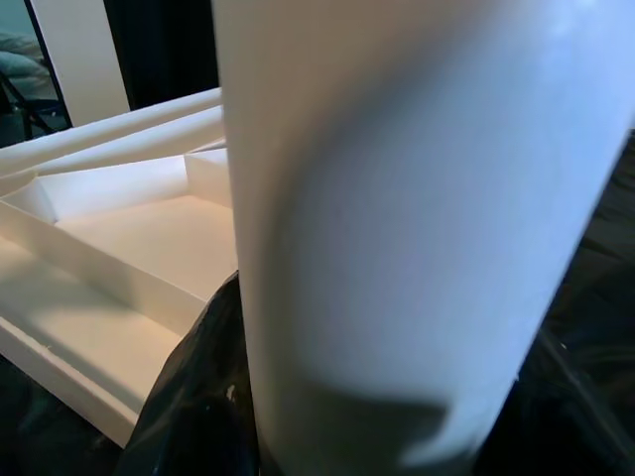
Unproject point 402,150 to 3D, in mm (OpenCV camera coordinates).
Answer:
(9, -9, 45)

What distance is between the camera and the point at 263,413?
60 millimetres

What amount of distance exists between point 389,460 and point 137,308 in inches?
6.25

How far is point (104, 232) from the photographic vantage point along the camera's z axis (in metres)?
0.250

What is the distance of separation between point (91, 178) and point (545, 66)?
300 millimetres

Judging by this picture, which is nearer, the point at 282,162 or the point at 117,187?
the point at 282,162

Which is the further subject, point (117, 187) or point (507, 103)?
point (117, 187)

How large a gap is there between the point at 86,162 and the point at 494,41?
0.340m

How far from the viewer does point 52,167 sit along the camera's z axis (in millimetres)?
292

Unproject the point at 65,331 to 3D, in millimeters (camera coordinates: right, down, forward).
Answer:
(-109, 44, 171)

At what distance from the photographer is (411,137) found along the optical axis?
0.044 m

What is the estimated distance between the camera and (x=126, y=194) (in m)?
0.290

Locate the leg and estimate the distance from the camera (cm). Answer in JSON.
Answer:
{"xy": [396, 227], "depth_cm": 4.9}

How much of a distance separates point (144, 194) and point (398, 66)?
28.7cm

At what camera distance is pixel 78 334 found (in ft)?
0.557

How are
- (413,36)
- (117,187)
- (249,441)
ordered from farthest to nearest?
(117,187) → (249,441) → (413,36)

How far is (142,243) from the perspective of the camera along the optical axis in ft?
0.789

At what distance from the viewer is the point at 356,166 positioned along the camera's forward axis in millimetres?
46
